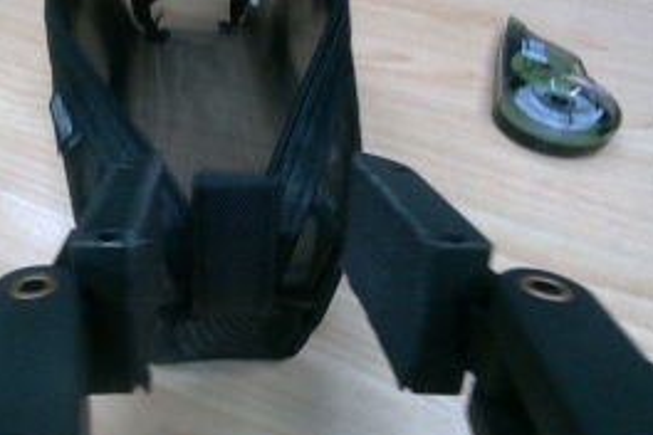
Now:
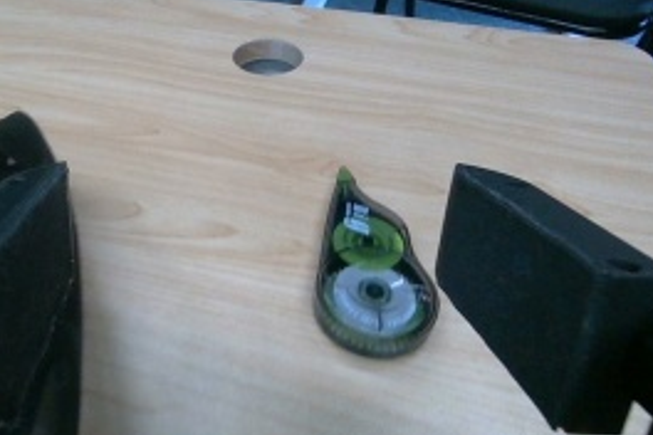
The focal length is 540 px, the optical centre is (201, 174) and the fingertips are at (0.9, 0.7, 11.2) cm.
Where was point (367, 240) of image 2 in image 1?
[545, 67]
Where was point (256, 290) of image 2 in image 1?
[435, 101]
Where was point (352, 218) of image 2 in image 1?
[529, 50]
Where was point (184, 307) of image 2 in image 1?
[371, 107]
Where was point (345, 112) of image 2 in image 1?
out of view
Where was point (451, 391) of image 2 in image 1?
[629, 186]
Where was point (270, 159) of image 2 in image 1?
[433, 12]
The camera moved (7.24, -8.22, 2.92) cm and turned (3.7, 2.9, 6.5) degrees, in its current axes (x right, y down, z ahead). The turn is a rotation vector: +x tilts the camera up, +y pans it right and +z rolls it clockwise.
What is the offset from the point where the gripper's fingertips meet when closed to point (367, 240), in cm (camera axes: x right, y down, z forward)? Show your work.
Match in image 1: (545, 67)
Lens distortion: small
Corrected for the turn = (545, 67) rotated by (-3.7, -2.9, -6.5) degrees = (492, 70)
Shift in y = 70 - 240 = -170 px
Pixels from centre = 70 - 174 = -104 px
Depth = (focal length * move down - pixels from centre * move ahead) / shift = (540 * (-8.22) - (-104) * 2.92) / (-170) = (-4438.8 - (-303.68)) / (-170) = -4135.12 / (-170) = 24.3 cm
Right of the camera = (x - centre x) * depth / focal length = (367 - 201) * 24.3 / 540 = 7.5 cm
Down from the camera = (y - centre y) * depth / focal length = (240 - 174) * 24.3 / 540 = 3.0 cm
Offset = (right, down, depth) - fingertips = (7.5, 3.0, 24.3) - (0.9, 0.7, 11.2) = (6.6, 2.3, 13.1) cm
If I closed now, would that point be between the fingertips? no
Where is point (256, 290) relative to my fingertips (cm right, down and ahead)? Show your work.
Match in image 1: (435, 101)
Lens distortion: small
Corrected for the turn = (435, 101) rotated by (-3.7, -2.9, -6.5) degrees = (394, 114)
Shift in y = 114 - 290 = -176 px
Pixels from centre = 114 - 174 = -60 px
Depth = (focal length * move down - pixels from centre * move ahead) / shift = (540 * (-8.22) - (-60) * 2.92) / (-176) = (-4438.8 - (-175.2)) / (-176) = -4263.6 / (-176) = 24.2 cm
Right of the camera = (x - centre x) * depth / focal length = (256 - 201) * 24.2 / 540 = 2.5 cm
Down from the camera = (y - centre y) * depth / focal length = (290 - 174) * 24.2 / 540 = 5.2 cm
Offset = (right, down, depth) - fingertips = (2.5, 5.2, 24.2) - (0.9, 0.7, 11.2) = (1.6, 4.5, 13.0) cm
If I closed now, would that point be between the fingertips? no
